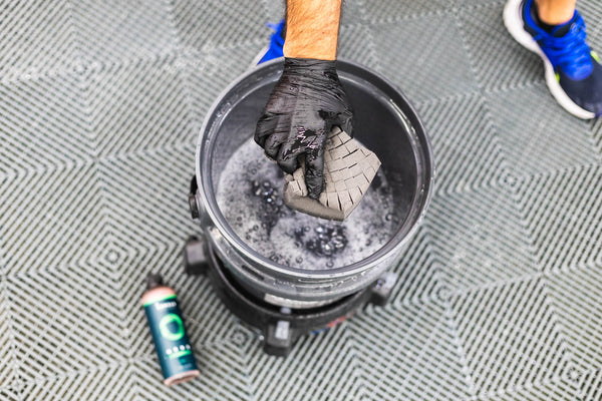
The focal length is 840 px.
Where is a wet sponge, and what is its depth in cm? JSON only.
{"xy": [337, 179], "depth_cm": 103.0}
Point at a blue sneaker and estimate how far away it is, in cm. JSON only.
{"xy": [273, 45], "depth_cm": 137.6}
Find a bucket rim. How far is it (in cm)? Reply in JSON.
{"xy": [266, 262], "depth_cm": 101.7}
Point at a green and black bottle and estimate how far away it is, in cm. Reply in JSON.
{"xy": [169, 332], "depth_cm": 129.1}
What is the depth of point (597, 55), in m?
1.555
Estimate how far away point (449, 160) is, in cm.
146.0
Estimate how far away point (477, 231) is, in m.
1.430
